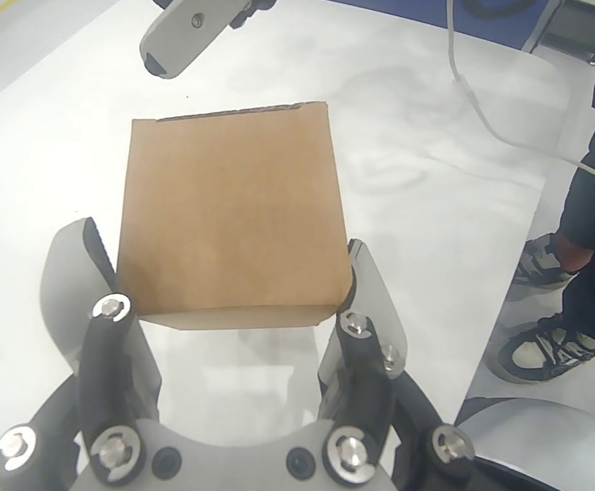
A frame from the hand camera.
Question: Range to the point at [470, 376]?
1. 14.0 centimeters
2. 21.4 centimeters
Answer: 2

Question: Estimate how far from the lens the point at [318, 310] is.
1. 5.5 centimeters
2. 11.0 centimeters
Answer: 2

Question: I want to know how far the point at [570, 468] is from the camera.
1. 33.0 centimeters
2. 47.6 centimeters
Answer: 2

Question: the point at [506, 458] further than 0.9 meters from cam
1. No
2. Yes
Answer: 1

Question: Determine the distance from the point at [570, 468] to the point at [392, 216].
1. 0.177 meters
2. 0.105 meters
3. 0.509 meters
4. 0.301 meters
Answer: 3

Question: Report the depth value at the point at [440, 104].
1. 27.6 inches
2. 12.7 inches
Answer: 2

